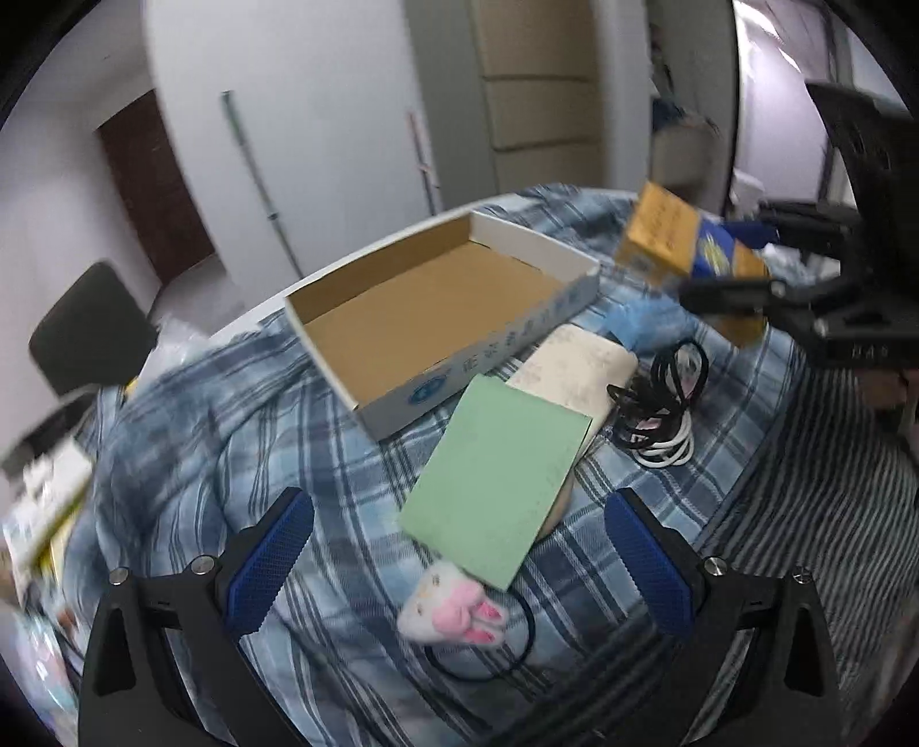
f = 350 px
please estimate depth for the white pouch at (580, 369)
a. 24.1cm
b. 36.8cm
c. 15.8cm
a. 24.1cm
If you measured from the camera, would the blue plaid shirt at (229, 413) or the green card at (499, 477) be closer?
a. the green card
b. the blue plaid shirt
a. the green card
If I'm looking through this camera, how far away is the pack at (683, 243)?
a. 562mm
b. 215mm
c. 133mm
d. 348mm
c. 133mm
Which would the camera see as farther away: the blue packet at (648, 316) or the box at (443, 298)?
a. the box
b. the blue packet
a. the box
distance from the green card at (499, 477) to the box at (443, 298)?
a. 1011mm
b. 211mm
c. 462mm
b. 211mm
